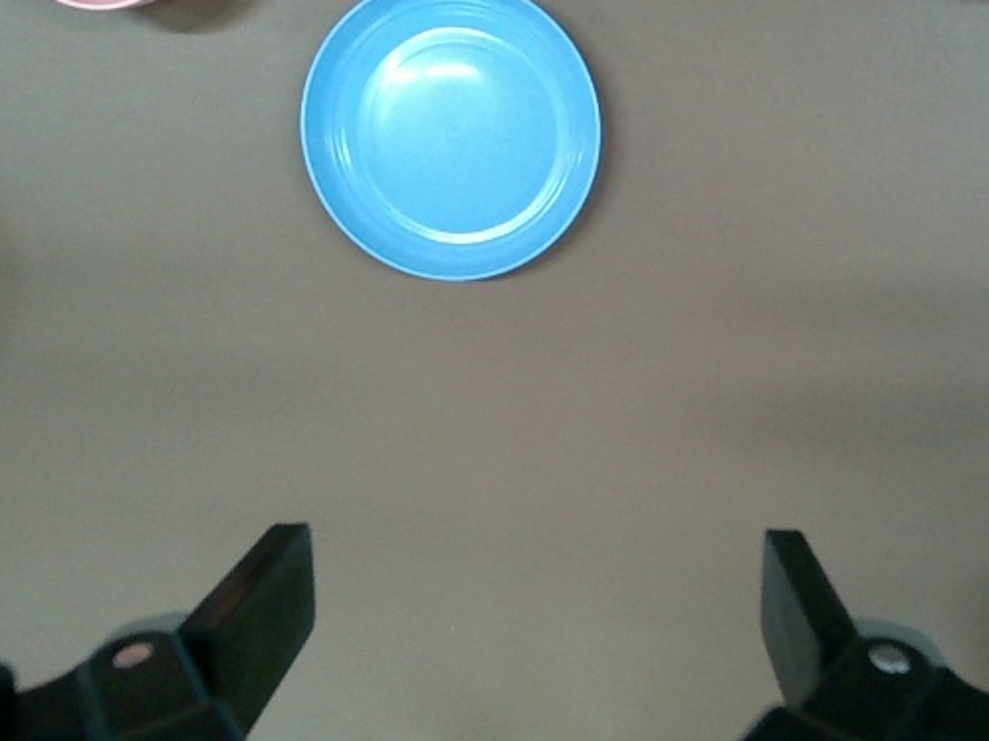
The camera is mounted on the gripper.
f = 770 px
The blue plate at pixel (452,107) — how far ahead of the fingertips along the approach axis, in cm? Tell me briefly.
The axial distance from the jaws to the blue plate at pixel (452,107) is 37.6 centimeters.
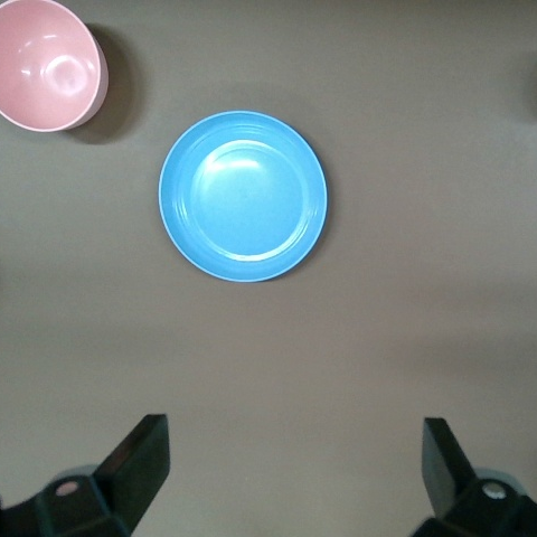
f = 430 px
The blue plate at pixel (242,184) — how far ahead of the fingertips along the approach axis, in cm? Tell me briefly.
The axial distance from the jaws to the blue plate at pixel (242,184) is 37.8 centimeters.
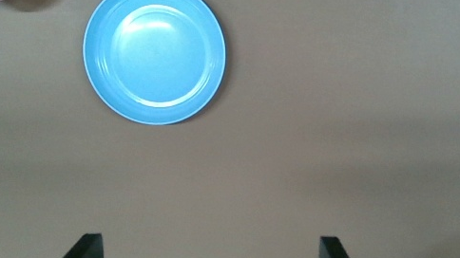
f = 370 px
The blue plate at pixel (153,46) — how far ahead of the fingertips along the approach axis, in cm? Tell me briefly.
The axial distance from the jaws to the blue plate at pixel (153,46) is 37.9 centimeters.
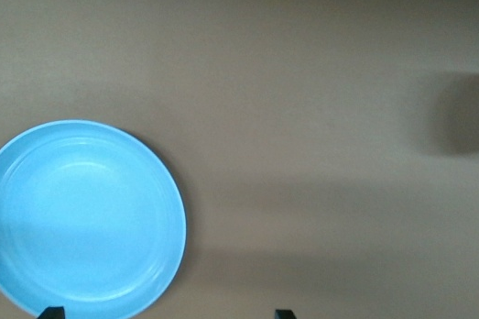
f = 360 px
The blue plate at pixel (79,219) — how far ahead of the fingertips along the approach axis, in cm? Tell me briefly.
The axial distance from the jaws to the blue plate at pixel (79,219) is 18.9 centimeters.
